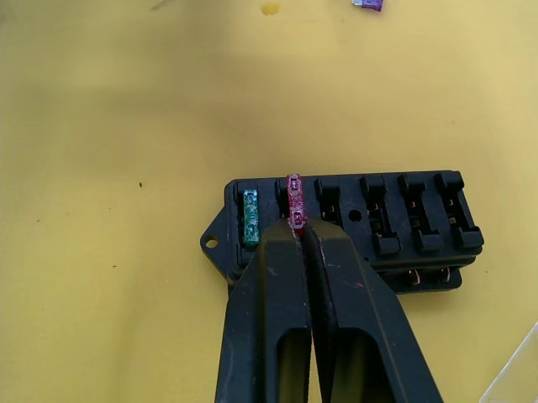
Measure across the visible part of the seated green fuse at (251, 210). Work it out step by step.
True size ≈ 2.1 cm
Edges: (251, 189), (251, 246)
Apparent size = 246 − 189 = 57 px
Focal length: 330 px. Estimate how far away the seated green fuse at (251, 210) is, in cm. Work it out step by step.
Depth = focal length × true size / apparent size = 330 × 2.1 / 57 = 12.2 cm
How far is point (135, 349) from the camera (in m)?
0.12
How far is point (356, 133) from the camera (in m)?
0.17
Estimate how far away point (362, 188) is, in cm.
13.3
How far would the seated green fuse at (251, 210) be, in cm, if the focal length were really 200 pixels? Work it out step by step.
Depth = focal length × true size / apparent size = 200 × 2.1 / 57 = 7.4 cm
